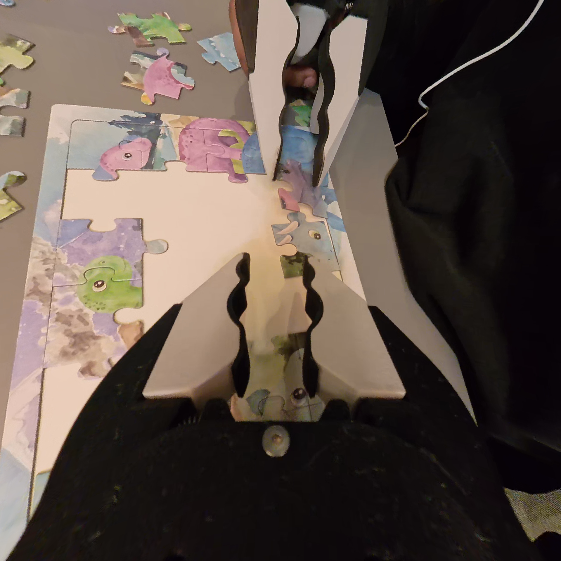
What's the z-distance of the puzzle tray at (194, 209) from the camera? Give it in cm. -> 18
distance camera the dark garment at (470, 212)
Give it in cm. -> 19
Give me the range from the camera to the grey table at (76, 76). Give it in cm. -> 19
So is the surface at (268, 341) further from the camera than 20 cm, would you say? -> nope
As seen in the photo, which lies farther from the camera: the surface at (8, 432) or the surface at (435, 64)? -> surface at (435, 64)
